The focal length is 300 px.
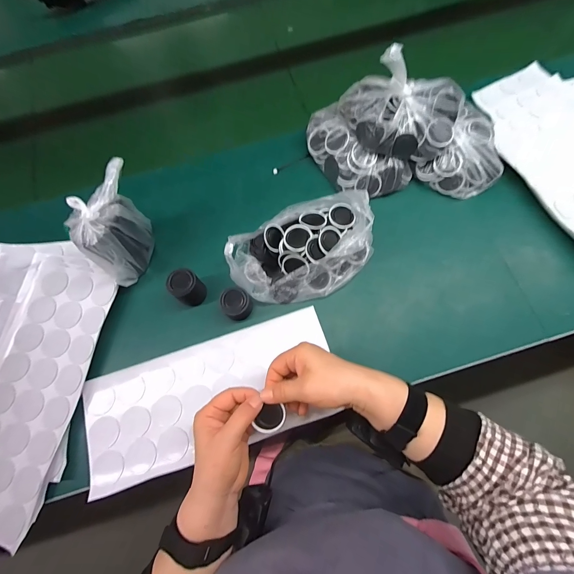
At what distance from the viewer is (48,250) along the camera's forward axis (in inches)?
18.26

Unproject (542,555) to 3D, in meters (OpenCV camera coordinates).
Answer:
(0.177, 0.186, 0.208)

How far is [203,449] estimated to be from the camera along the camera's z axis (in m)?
0.304

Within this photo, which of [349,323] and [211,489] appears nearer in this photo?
[211,489]

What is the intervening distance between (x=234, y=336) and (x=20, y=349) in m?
0.295

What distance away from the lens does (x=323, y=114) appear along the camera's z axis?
1.578ft

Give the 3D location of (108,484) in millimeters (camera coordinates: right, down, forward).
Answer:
(-216, 239, 363)

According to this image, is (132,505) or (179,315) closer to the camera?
(179,315)

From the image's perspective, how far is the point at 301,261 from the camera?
1.339 feet

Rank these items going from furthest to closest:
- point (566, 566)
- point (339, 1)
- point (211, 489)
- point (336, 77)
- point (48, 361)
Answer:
1. point (339, 1)
2. point (336, 77)
3. point (48, 361)
4. point (211, 489)
5. point (566, 566)

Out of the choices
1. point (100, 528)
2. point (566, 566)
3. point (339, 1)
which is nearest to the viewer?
point (566, 566)

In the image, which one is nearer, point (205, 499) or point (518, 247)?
point (205, 499)

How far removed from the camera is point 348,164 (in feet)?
1.475

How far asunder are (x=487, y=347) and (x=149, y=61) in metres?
1.503

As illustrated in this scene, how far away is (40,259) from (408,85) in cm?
58.6

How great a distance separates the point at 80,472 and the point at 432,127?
0.648 metres

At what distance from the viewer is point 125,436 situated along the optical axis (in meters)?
0.384

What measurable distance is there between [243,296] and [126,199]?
19.6 cm

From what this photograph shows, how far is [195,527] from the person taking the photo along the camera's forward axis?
295mm

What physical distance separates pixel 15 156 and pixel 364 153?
0.745 m

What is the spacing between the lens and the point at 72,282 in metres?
0.451

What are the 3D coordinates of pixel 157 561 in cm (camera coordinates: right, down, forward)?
(-13.4, 28.3, 30.9)

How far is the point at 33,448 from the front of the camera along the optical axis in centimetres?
37.8
